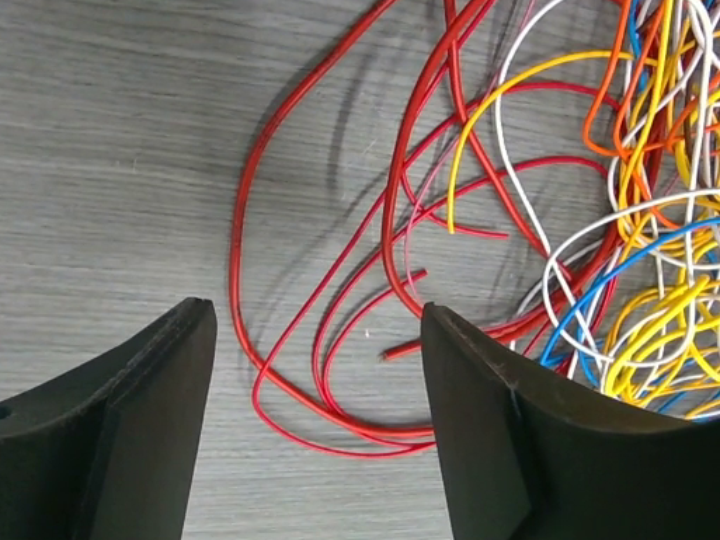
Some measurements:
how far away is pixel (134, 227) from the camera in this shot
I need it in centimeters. About 16.6 centimeters
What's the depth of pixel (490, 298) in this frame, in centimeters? About 22.0 centimeters
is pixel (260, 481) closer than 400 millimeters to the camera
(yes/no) Yes
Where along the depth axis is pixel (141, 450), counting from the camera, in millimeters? About 89 millimeters
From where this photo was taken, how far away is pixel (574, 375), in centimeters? About 24.2 centimeters
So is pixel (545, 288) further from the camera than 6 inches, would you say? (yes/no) Yes
